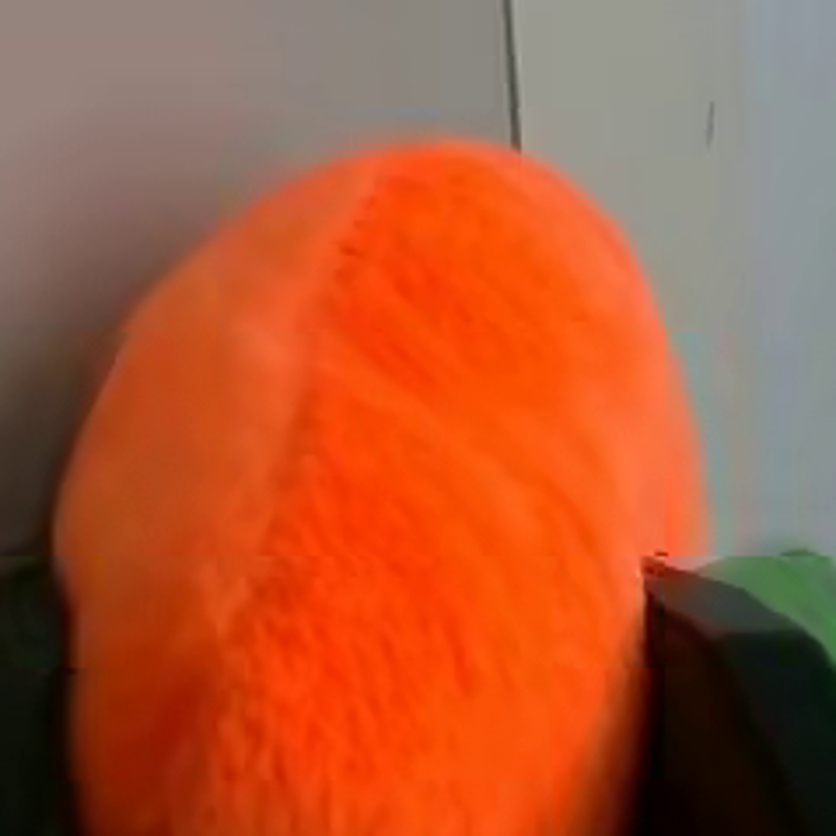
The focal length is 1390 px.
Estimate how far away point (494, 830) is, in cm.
7.2
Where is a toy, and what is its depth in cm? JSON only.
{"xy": [358, 645], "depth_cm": 7.2}
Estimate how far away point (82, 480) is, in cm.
9.2
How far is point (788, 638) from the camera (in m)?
0.077
